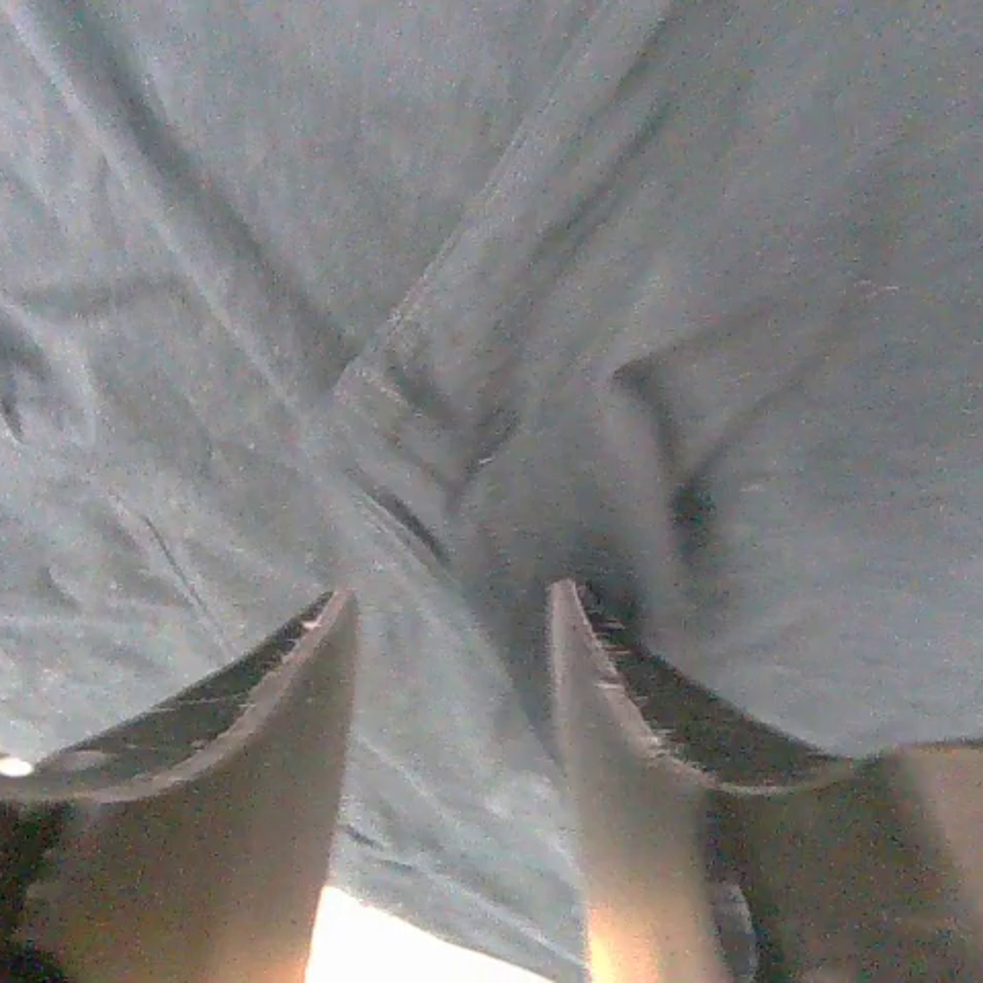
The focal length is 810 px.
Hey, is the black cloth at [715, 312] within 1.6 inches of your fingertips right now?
no

